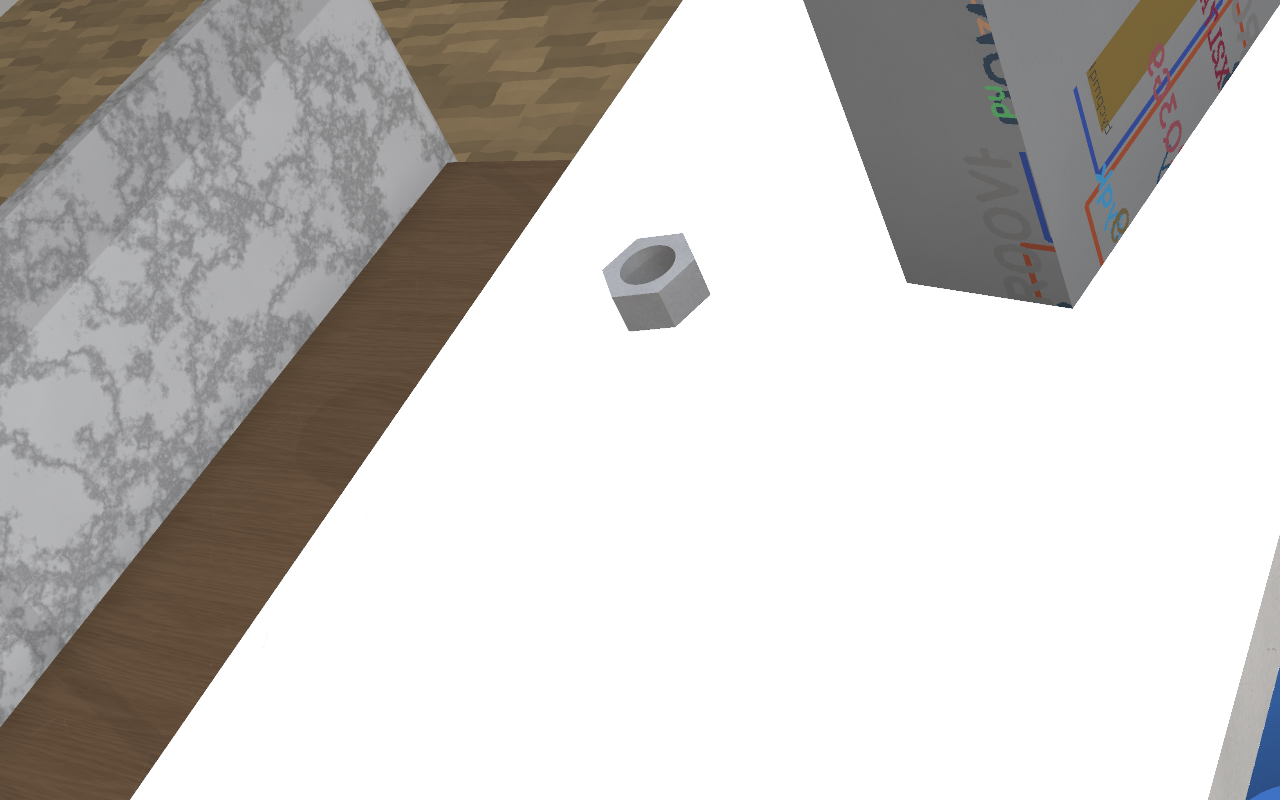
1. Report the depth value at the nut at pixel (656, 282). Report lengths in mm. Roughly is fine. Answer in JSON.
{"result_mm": 368}
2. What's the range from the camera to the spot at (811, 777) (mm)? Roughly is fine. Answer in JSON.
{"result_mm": 273}
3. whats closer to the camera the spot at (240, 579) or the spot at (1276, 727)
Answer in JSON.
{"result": "spot at (1276, 727)"}
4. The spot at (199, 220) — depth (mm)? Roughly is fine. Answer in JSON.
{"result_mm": 1425}
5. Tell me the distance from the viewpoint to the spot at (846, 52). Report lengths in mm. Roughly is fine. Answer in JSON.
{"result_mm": 314}
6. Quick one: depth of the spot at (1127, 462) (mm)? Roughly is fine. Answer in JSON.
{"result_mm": 296}
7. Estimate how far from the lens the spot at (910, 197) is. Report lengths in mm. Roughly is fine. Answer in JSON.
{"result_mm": 332}
